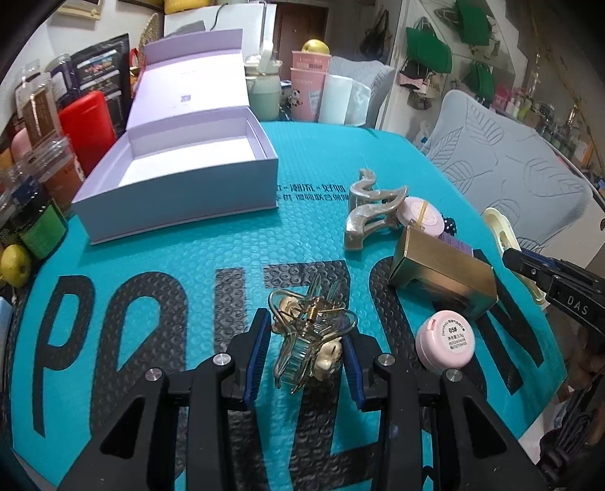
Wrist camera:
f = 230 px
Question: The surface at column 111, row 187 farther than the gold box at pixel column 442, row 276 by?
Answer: 72 millimetres

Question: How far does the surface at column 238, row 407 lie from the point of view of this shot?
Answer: 65 millimetres

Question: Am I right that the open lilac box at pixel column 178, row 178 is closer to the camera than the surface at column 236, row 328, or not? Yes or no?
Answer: No

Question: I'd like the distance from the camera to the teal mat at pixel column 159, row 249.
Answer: 188 millimetres

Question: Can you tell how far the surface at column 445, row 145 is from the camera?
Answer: 431 millimetres

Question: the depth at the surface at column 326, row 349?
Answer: 101 millimetres

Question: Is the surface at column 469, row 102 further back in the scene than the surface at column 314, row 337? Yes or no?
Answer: Yes

